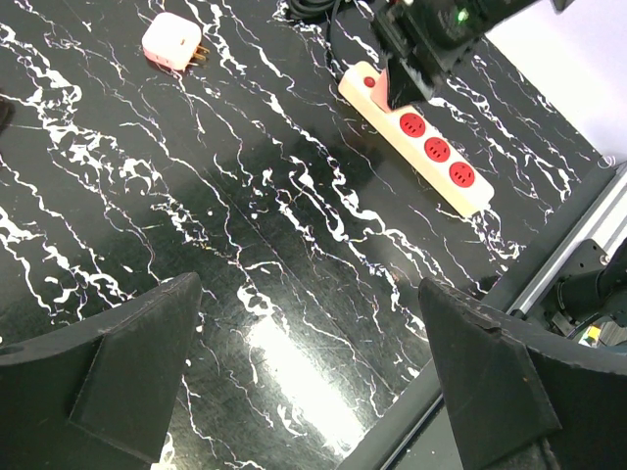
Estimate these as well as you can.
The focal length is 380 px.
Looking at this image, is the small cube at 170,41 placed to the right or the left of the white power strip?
left
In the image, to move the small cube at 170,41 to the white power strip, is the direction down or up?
down
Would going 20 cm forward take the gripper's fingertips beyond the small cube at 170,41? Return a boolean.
false
